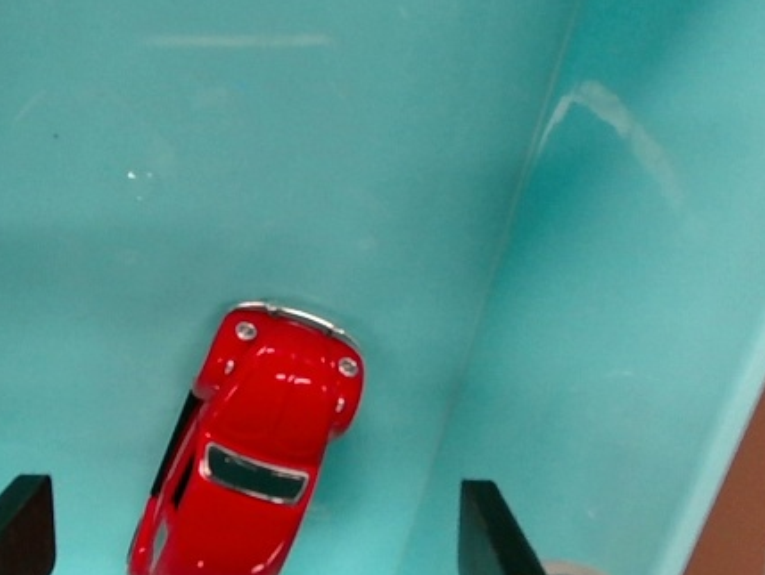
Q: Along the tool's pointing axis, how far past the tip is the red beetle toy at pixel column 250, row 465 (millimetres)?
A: 30 millimetres
